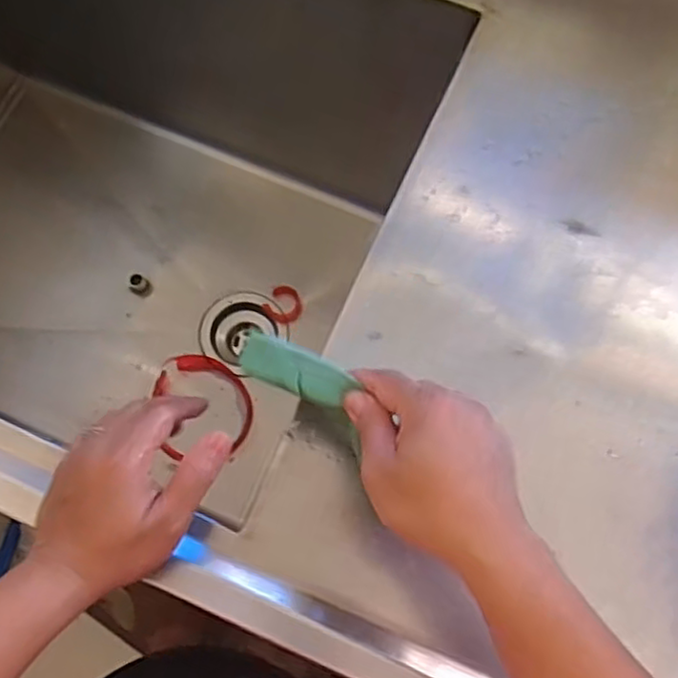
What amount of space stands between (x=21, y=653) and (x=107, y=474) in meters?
0.104

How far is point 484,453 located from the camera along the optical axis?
0.370m

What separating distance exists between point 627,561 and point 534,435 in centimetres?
10.1

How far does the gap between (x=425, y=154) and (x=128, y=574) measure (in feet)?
1.215

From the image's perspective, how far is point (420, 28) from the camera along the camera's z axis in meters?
0.777

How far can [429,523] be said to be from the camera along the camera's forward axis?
0.340 metres

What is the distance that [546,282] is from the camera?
20.51 inches

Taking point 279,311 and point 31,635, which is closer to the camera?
point 31,635

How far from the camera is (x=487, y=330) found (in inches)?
20.05

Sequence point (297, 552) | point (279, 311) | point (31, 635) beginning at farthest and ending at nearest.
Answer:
1. point (279, 311)
2. point (297, 552)
3. point (31, 635)

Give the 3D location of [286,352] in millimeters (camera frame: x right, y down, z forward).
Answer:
(-32, 9, 419)

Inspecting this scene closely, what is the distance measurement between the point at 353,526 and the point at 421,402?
0.449ft

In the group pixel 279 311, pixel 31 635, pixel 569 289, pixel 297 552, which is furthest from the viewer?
pixel 279 311

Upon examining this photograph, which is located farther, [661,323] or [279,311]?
[279,311]

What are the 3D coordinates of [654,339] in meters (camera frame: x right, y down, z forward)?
(0.223, 0.003, 0.506)

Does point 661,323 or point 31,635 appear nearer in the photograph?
point 31,635

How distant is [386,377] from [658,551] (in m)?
0.227

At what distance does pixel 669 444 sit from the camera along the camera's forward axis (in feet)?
1.587

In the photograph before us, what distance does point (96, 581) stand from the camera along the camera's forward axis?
39.1 centimetres

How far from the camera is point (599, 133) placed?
1.824 feet

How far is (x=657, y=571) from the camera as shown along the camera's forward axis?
465 mm

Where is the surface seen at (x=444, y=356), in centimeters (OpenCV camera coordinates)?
(7.5, 1.4, 50.0)

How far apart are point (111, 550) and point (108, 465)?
0.049 meters
